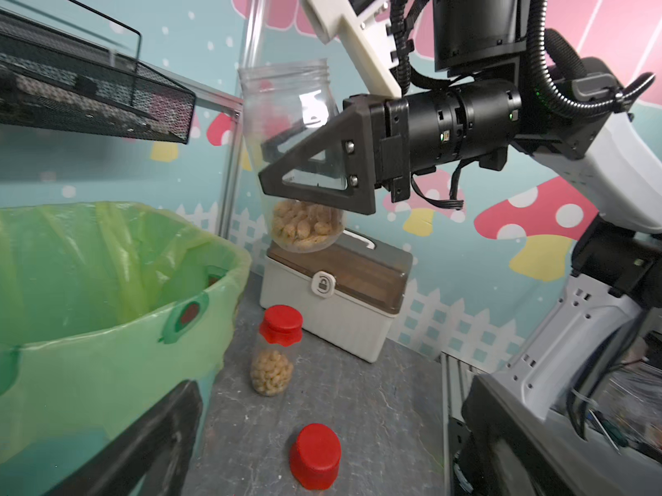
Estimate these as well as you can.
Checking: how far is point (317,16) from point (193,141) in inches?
about 25.5 inches
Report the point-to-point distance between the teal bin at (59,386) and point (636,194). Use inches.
about 18.6 inches
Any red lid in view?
yes
